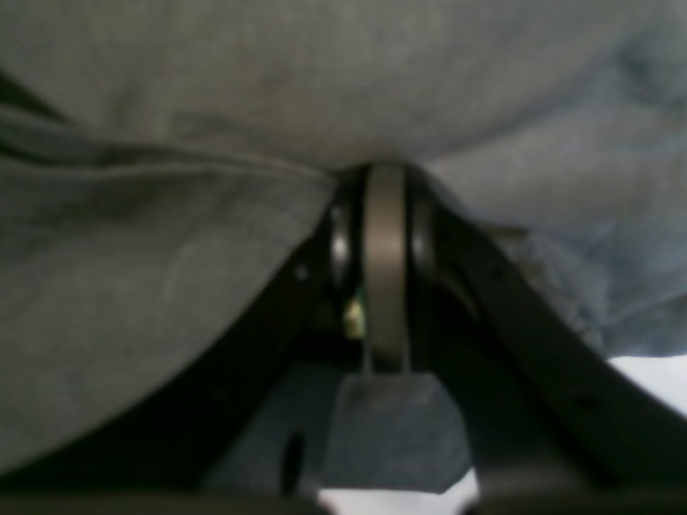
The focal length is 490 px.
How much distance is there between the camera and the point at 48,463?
53 millimetres

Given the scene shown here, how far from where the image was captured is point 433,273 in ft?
0.296

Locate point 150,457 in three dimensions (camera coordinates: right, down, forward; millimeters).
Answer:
(-20, 21, 53)

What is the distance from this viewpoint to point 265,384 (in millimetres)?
63

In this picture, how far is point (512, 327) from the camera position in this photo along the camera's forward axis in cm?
6.9

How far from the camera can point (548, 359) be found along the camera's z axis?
0.063m

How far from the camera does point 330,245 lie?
0.093 m

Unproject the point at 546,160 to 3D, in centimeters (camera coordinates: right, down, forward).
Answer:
(5.0, -2.4, 11.5)

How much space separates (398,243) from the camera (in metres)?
0.092

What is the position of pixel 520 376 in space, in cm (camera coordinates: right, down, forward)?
(2.3, 1.6, 6.2)

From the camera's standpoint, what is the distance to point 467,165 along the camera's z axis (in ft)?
0.381

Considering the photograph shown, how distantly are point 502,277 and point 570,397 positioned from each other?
1.08 inches

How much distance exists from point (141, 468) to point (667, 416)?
0.187 ft

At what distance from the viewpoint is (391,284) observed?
9.3 centimetres

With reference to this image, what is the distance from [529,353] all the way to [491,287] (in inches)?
0.64

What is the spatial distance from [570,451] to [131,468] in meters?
0.047
